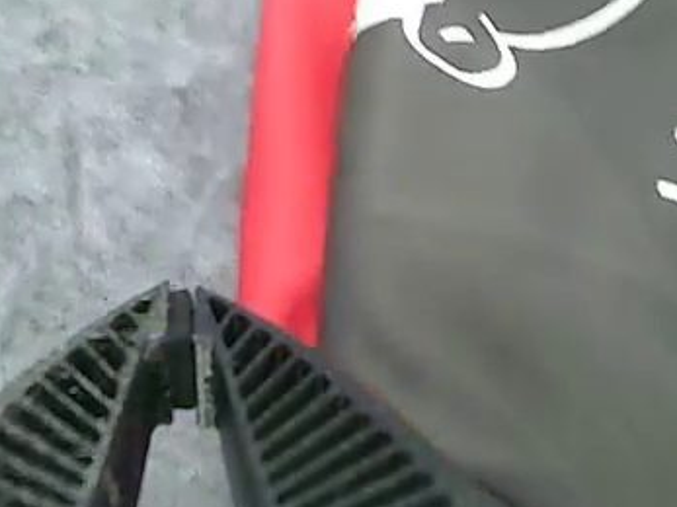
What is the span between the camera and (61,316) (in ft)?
0.608

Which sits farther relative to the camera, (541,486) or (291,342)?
(541,486)

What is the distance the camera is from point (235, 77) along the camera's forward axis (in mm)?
224

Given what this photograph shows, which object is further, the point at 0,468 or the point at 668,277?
the point at 668,277

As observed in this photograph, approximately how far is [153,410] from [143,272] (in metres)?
0.078

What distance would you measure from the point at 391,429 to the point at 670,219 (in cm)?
12.4

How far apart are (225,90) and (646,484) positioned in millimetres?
129

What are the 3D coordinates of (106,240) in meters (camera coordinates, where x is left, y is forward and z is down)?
(0.052, 0.195, -0.003)

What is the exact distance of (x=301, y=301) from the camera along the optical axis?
0.619ft

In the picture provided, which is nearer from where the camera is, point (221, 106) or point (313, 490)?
point (313, 490)

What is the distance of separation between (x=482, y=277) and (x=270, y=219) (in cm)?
4.9

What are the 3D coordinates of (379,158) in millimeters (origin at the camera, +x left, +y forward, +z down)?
(-8, 184, -20)

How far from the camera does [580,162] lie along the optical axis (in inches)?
7.88

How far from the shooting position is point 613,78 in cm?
21.3

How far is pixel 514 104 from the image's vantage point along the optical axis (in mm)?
200

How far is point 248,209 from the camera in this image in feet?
0.659

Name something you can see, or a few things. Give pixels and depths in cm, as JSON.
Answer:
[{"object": "red shirt", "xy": [293, 129], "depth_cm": 20.5}, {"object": "dark grey shirt", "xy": [576, 287], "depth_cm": 18.2}]

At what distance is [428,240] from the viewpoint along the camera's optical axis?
176 mm
